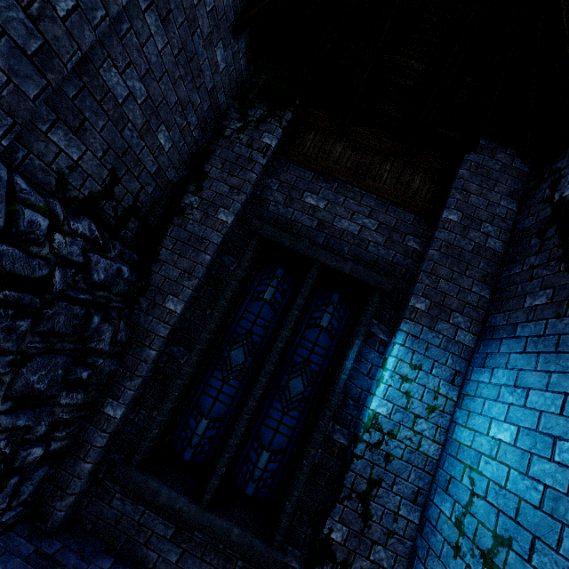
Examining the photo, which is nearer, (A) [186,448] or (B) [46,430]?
(B) [46,430]

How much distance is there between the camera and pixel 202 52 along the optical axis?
374 centimetres

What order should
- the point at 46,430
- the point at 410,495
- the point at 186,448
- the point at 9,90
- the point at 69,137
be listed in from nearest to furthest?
the point at 9,90, the point at 69,137, the point at 46,430, the point at 410,495, the point at 186,448

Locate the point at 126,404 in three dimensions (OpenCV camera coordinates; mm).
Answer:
(-2029, 1538, 3658)

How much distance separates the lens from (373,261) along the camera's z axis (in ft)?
14.4

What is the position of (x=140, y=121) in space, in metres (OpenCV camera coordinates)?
(-1.67, -1.89, 3.29)

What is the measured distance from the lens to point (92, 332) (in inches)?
131

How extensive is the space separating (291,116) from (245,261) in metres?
2.59

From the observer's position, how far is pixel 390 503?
11.1ft

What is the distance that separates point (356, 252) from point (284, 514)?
3.63 meters

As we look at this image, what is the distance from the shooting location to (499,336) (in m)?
3.61

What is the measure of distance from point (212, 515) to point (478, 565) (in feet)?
9.19

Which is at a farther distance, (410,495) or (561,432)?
(410,495)

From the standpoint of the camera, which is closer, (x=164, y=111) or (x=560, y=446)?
(x=560, y=446)

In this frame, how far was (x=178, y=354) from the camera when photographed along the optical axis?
405cm

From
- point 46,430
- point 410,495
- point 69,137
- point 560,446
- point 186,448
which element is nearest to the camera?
point 560,446

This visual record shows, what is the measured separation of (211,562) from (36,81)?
16.7ft

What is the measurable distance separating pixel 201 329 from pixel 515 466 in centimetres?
381

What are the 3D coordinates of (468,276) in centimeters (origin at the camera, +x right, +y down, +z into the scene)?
(262, -11, 404)

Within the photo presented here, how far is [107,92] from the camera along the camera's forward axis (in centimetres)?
278

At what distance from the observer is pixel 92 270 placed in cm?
306

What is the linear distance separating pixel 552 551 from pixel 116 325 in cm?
459

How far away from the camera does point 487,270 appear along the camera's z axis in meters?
4.07
